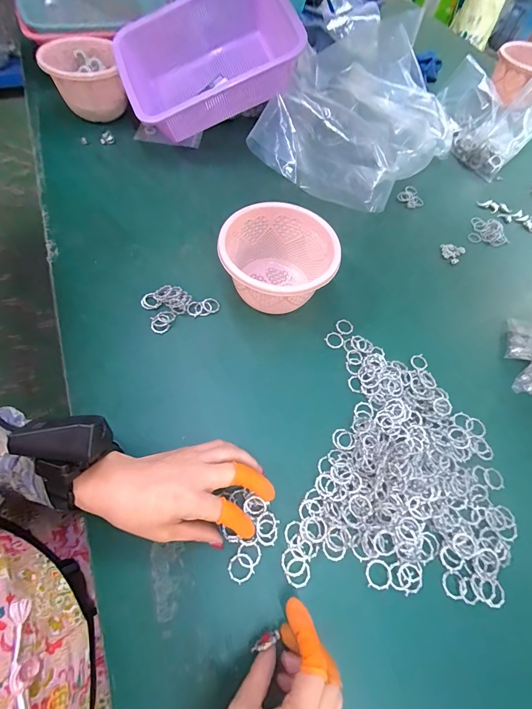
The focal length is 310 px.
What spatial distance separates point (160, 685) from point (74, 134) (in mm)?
776

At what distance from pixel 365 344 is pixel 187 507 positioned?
295 millimetres

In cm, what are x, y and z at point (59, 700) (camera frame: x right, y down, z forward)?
(-14.6, 24.4, 22.2)

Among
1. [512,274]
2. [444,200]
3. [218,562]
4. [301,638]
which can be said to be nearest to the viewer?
[301,638]

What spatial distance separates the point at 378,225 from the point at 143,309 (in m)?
0.41

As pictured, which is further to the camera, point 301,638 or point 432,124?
point 432,124

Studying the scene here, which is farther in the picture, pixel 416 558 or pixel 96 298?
pixel 96 298

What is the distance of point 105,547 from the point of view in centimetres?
29.5

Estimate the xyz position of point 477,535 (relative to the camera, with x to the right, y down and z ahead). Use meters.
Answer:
(0.220, 0.187, 0.326)

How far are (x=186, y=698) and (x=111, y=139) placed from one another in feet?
2.49

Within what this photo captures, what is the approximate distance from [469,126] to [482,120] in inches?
0.92

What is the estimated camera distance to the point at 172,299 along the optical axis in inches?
16.54

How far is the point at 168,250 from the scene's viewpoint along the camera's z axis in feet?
1.59

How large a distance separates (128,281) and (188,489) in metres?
0.32

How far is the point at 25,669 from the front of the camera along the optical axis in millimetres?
186

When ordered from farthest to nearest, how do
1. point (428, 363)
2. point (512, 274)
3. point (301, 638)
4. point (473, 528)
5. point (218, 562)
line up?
point (512, 274)
point (428, 363)
point (473, 528)
point (218, 562)
point (301, 638)

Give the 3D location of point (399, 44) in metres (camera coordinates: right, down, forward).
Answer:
(0.255, -0.595, 0.603)

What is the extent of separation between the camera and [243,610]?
0.28 m

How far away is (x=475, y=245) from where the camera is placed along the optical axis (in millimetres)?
543

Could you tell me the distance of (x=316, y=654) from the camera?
0.23 meters

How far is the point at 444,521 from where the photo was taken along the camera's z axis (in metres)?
0.32

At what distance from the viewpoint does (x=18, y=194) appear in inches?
56.07

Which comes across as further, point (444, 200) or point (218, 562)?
point (444, 200)
